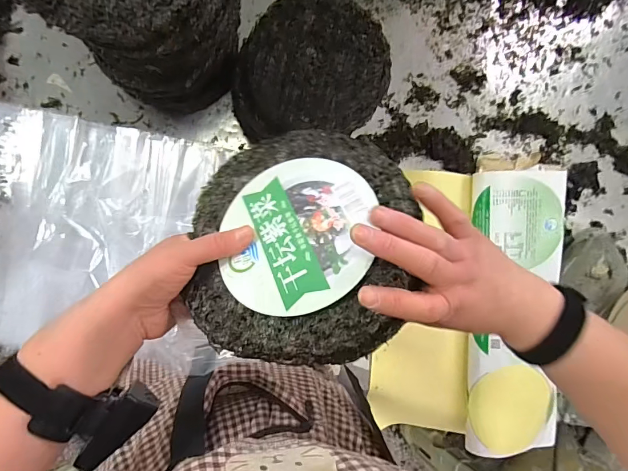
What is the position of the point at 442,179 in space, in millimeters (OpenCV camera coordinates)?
(228, -100, 713)

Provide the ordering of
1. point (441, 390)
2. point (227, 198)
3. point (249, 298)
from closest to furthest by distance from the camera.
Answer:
point (249, 298), point (227, 198), point (441, 390)

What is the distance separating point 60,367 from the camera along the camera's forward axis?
0.902 ft

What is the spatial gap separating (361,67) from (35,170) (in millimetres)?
511

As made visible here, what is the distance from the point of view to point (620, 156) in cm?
77.7

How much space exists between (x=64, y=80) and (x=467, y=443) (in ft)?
2.989

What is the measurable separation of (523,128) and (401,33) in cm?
28.6

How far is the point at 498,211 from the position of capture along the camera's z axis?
683mm

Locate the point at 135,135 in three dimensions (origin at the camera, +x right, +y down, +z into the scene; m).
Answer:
(-0.285, -0.159, 0.615)

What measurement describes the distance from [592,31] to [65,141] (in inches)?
37.82

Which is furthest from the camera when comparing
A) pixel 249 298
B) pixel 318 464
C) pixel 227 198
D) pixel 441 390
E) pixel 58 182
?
pixel 441 390

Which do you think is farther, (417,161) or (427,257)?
(417,161)

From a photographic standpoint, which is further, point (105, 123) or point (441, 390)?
point (441, 390)

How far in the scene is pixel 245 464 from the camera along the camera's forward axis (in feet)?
0.783

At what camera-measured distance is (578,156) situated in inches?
30.13

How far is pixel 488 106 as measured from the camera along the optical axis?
2.408ft

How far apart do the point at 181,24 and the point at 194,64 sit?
71 mm

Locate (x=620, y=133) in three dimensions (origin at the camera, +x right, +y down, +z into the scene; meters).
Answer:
(0.589, -0.196, 0.783)

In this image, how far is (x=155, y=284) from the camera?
304 millimetres

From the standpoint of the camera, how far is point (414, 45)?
0.712m

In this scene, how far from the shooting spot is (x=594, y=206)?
772 millimetres

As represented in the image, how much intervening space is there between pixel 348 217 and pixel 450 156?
0.464 metres

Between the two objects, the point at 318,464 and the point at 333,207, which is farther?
the point at 333,207
